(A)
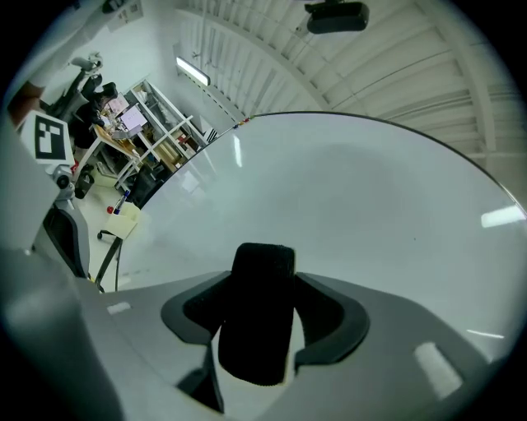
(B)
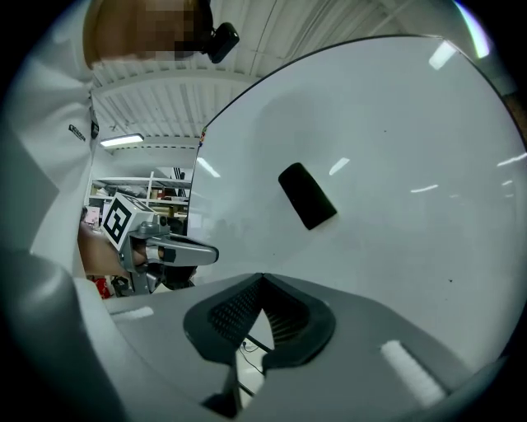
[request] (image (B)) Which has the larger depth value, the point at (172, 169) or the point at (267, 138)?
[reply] the point at (172, 169)
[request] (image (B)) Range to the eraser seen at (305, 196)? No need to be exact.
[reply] around 9 in
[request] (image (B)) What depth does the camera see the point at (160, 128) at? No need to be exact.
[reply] around 87 in
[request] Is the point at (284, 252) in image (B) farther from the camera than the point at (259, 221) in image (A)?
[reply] yep
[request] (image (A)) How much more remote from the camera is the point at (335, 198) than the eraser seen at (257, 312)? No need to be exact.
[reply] around 3 in
